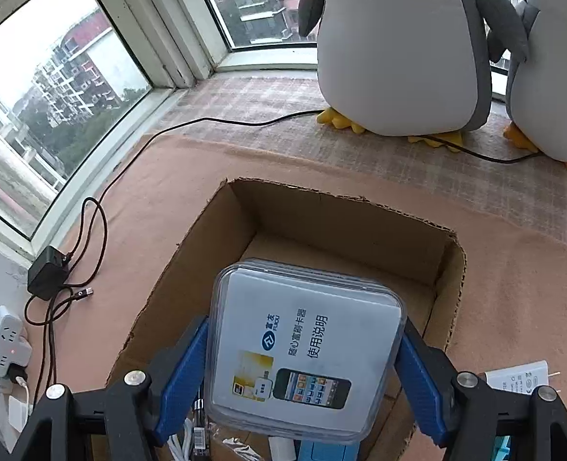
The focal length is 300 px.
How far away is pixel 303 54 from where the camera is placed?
1.290ft

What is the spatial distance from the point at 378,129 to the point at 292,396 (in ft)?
0.826

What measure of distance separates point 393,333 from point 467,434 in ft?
0.151

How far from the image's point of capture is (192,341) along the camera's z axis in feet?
0.305

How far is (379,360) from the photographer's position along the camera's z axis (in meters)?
0.091

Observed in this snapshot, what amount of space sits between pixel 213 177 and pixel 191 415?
0.239 m

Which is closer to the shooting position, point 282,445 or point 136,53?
point 282,445

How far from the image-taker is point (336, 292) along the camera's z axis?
0.308 ft

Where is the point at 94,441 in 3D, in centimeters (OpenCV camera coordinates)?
(-14.8, 15.8, 14.9)

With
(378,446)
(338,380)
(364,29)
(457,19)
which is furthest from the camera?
(364,29)

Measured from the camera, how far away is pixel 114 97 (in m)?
0.432

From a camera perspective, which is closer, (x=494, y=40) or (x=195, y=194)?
(x=494, y=40)

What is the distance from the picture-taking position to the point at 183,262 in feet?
0.656

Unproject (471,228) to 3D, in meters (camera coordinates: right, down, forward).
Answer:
(0.149, -0.002, 0.203)

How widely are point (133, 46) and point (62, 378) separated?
1.716ft

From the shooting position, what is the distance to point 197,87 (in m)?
0.484

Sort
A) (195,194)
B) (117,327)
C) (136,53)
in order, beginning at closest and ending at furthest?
(117,327), (195,194), (136,53)

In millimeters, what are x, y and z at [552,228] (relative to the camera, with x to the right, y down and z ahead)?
(229, -4, 177)

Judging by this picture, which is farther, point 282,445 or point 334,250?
point 334,250

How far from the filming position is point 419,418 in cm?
6.9

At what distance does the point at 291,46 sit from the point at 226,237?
35.2 centimetres

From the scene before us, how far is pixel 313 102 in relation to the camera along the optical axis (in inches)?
13.75
